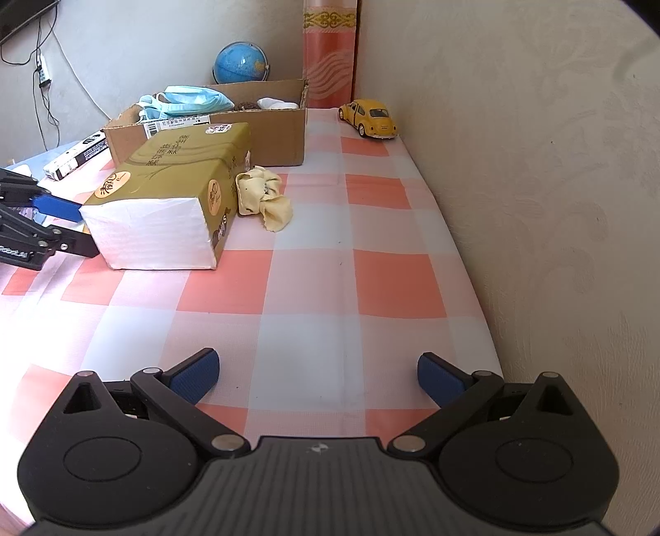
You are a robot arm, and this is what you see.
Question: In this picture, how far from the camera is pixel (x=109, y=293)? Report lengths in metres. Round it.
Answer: About 0.18 m.

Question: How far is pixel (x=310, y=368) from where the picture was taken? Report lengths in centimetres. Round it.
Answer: About 15 cm.

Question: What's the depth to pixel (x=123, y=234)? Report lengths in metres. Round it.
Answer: About 0.17 m.

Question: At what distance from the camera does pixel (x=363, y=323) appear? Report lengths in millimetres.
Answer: About 170 mm.

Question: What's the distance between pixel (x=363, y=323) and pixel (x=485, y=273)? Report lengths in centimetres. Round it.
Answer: About 10 cm.

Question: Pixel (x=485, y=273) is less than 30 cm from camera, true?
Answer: Yes.

